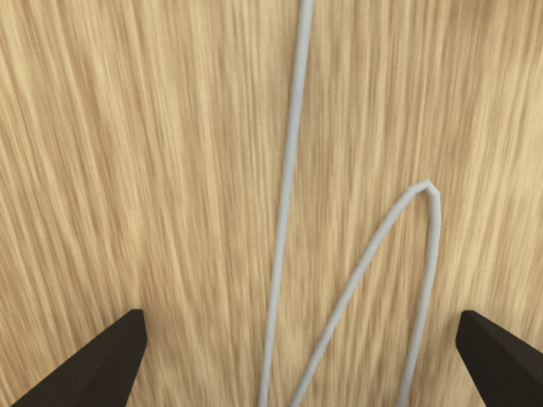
How far do you reckon the spot at (219, 80) is from the spot at (395, 320) (inches)? Approx. 3.6 in.
which one is more distant the spot at (346, 205) or the spot at (286, 358) The spot at (286, 358).
From where this photo was taken, how far away is the spot at (482, 110) (inches)? Approx. 3.8 in.
Guess how far the spot at (395, 320) is from the lens. Report lengths in inches. Approx. 4.8 in.
Depth estimate for the spot at (219, 80), please. Report lengths in inches. Approx. 3.7 in.
what is distance of the spot at (364, 260) to the camera
Report lengths in inches. Approx. 4.3 in.
Checking: how far is the spot at (358, 49) from my camera right now (inches)? Approx. 3.6 in.
